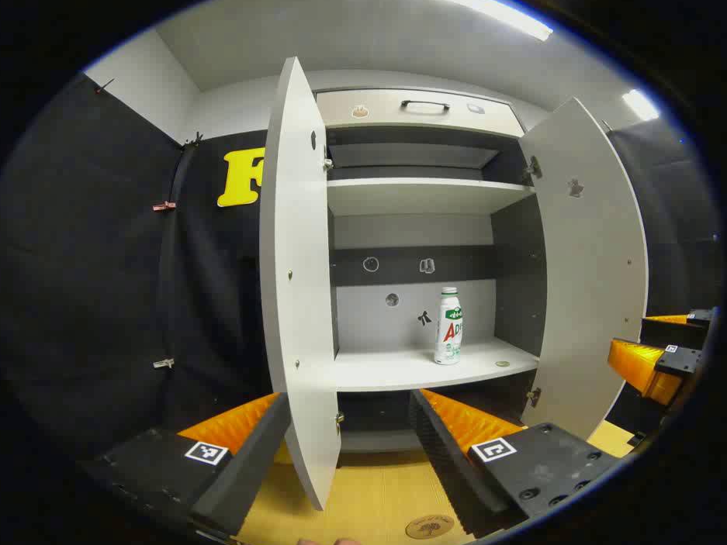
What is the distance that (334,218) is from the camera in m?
0.701

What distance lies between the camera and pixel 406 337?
700 millimetres

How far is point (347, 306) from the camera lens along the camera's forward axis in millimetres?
703

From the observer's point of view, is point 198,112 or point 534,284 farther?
point 198,112

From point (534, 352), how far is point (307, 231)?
1.931 ft

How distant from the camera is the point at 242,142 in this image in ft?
2.946

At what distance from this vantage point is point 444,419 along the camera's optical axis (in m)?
0.102

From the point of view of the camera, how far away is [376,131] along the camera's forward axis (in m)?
0.474

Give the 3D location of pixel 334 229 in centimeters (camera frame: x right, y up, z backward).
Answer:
(-8.0, 13.4, -67.2)

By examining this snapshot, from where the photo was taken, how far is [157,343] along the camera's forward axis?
663mm

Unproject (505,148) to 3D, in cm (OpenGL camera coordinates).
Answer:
(38.2, 37.3, -50.2)

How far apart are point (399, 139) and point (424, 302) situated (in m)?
0.506

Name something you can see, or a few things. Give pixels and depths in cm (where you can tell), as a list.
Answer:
- round coaster (430, 526)
- wooden tabletop (363, 500)
- bottle (448, 325): 53.2 cm

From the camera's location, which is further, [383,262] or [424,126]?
[383,262]

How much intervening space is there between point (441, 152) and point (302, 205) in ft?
1.692

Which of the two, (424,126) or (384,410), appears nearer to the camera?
(424,126)

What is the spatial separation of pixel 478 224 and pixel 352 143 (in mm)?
467

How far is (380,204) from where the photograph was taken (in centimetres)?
61.1
